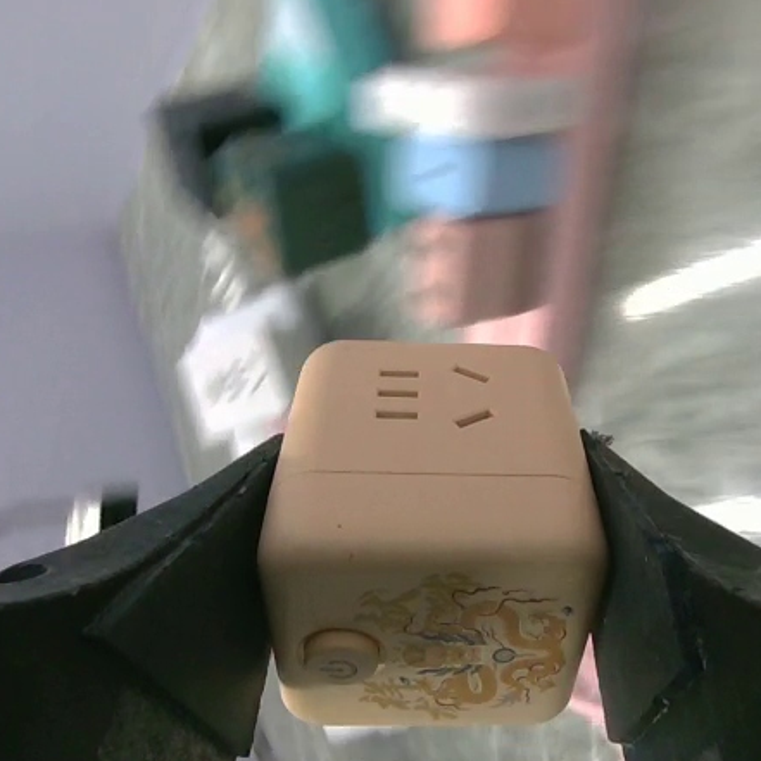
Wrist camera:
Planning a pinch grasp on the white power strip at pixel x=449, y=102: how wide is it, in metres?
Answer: about 0.022 metres
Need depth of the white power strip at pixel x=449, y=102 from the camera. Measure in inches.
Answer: about 9.0 inches
